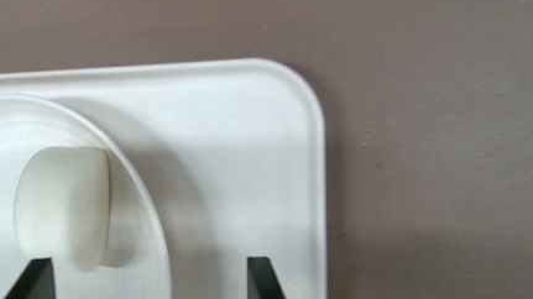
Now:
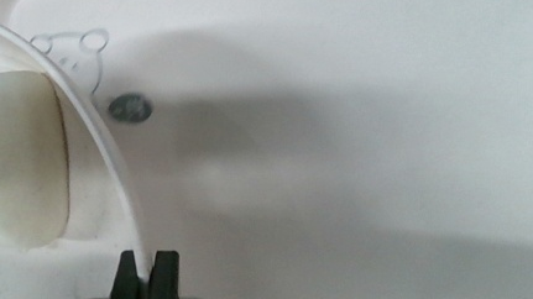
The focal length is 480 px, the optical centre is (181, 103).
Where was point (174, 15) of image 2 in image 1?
[26, 127]
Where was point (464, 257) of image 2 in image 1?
out of view
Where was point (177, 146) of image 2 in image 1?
hidden
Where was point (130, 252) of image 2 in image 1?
on the gripper
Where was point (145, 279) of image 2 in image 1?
on the gripper
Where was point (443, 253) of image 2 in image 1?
out of view
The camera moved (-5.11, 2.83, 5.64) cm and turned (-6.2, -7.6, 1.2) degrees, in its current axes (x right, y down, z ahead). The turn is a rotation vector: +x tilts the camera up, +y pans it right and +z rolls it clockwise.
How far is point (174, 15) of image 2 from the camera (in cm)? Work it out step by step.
In image 1: (26, 127)
Lens distortion: small
Without the rotation = (26, 127) rotated by (6.2, 7.6, -1.2) degrees = (94, 77)
Shift in x = 94 − 174 = -80 px
Pixels from centre = 94 − 181 = -87 px
Depth = (focal length × move right − pixels from centre × move ahead) ÷ shift = (480 × (-5.11) − (-87) × 5.64) ÷ (-80) = (-2452.8 − (-490.68)) ÷ (-80) = -1962.12 ÷ (-80) = 24.5 cm
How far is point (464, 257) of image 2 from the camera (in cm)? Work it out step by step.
In image 1: out of view, so can't triangulate
Depth ≈ 18.4 cm
